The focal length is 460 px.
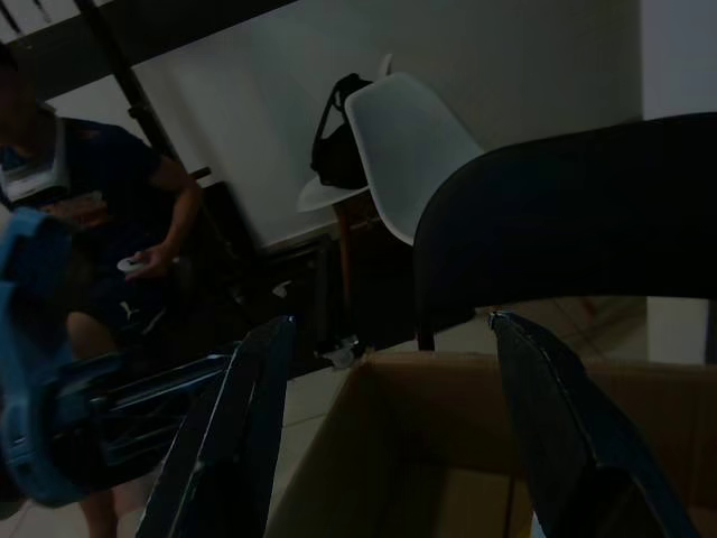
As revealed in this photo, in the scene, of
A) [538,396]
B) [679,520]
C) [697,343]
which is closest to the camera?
[679,520]

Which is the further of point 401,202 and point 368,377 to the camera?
point 401,202

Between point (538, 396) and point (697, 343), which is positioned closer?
point (538, 396)

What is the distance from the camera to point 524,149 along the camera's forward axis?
1.519 ft

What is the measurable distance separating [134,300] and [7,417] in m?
0.963

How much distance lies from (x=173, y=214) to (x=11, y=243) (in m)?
1.080

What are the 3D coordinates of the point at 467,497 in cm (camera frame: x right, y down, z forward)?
(10.7, 23.0, 44.2)

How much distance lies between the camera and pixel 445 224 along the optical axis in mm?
487

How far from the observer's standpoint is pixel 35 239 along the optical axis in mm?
185

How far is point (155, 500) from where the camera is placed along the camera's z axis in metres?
0.061

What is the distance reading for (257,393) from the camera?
7.6 cm

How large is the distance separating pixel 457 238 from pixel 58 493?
39.6 cm

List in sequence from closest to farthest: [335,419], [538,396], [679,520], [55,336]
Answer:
[679,520] < [538,396] < [55,336] < [335,419]

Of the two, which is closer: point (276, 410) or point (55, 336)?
point (276, 410)

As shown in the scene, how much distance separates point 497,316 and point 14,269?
0.188 metres

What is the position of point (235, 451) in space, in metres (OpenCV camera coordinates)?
(-0.018, 0.027, 0.065)

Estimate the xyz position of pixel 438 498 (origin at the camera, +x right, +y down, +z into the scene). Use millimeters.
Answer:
(80, 235, 449)

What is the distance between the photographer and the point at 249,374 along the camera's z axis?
0.078m

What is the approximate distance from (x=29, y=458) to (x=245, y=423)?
0.144m

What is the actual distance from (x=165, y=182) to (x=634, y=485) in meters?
1.264

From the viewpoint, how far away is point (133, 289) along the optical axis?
3.452 ft

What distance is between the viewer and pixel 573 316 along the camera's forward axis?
43.93 inches

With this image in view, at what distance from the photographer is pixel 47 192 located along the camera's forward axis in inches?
40.97
